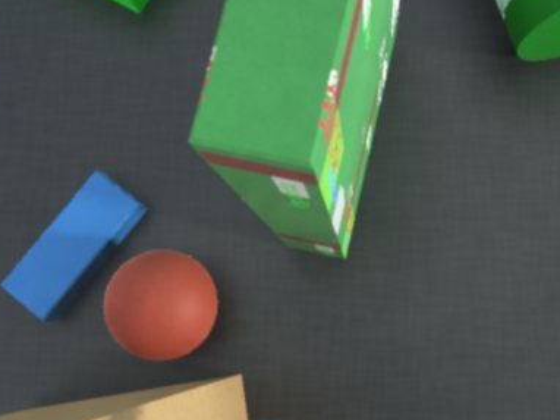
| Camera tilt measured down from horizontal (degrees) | 78 |
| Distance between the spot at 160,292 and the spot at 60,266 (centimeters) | 6 |
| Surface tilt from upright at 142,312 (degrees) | 80 |
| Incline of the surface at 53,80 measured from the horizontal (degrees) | 0 |
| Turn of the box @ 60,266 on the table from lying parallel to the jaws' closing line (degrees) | 53 |
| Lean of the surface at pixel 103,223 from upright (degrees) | 90 |
